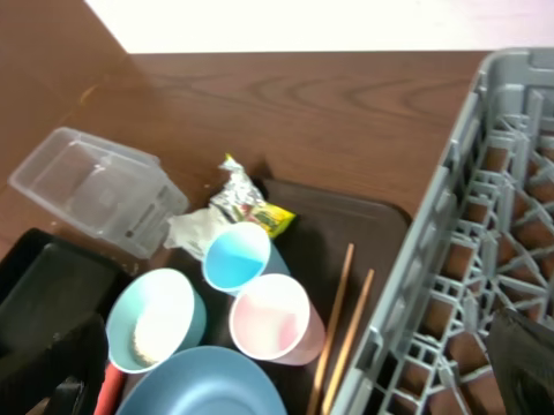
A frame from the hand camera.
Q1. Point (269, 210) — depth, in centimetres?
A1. around 50.8 cm

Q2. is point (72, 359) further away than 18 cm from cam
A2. no

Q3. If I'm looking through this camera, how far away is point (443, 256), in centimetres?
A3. around 36.6 cm

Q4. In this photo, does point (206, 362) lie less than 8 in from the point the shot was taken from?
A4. no

